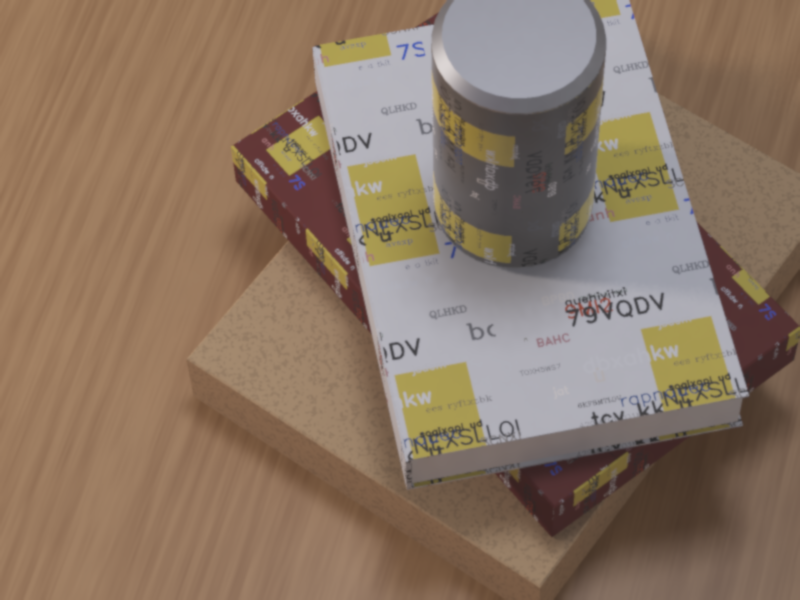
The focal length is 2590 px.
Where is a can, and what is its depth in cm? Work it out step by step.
Position in the image: (516, 125)
Edge pixels: (433, 134), (598, 134)
Size in pixels = 598 - 433 = 165 px
Physical size ≈ 6.4 cm
Distance from the camera = focal length * physical size / size in pixels = 2590 * 6.4 / 165 = 100.5 cm
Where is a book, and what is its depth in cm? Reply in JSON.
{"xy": [539, 330], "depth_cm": 105.0}
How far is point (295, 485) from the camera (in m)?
1.120
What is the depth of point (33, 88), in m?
1.226
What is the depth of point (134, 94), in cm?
122.3
